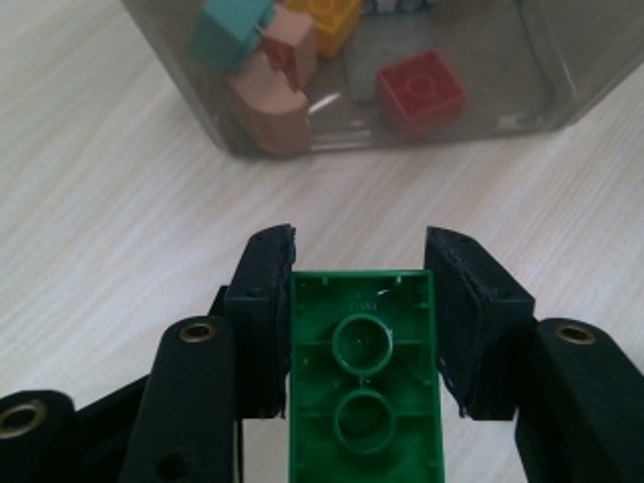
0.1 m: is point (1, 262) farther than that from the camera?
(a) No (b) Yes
(b) Yes
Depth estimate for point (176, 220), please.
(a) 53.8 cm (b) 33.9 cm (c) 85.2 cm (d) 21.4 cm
(d) 21.4 cm
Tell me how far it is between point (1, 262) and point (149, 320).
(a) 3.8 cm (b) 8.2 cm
(b) 8.2 cm
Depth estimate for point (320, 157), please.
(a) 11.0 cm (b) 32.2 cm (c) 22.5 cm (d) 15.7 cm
(c) 22.5 cm
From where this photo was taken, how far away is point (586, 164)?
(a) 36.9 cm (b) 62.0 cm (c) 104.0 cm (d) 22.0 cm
(d) 22.0 cm
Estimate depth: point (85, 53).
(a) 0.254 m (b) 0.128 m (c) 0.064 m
(a) 0.254 m
